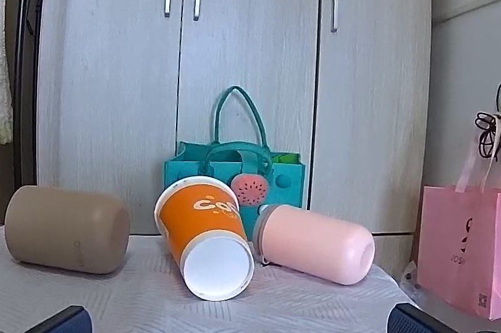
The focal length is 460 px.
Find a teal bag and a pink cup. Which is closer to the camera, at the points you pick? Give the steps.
Teal bag: at (238, 170), depth ≈ 93.7 cm
Pink cup: at (315, 243), depth ≈ 42.5 cm
Comparison: 42.5 < 93.7
Answer: pink cup
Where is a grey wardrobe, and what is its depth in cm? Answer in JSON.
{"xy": [232, 21], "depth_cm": 105.8}
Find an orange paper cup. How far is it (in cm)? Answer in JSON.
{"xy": [205, 235], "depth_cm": 36.2}
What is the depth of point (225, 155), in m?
1.077
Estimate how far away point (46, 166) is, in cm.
105.7
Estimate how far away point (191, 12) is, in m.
1.036
